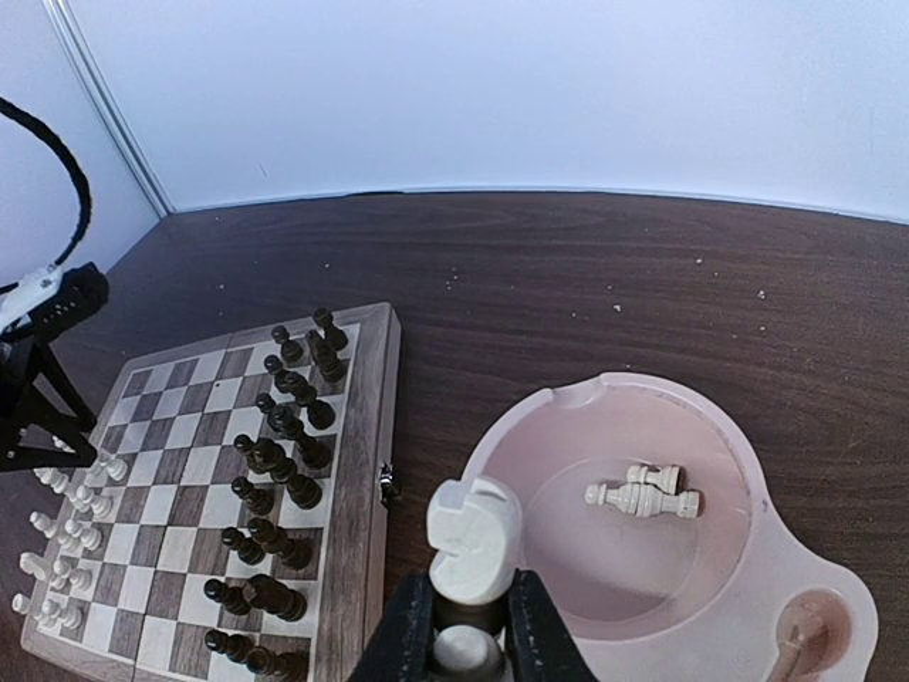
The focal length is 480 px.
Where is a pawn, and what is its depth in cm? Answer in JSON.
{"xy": [323, 318], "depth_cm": 31.2}
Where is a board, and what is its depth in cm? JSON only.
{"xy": [175, 412], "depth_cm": 32.5}
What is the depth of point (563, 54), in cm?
38.8
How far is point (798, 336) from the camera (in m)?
0.274
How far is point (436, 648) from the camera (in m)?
0.071
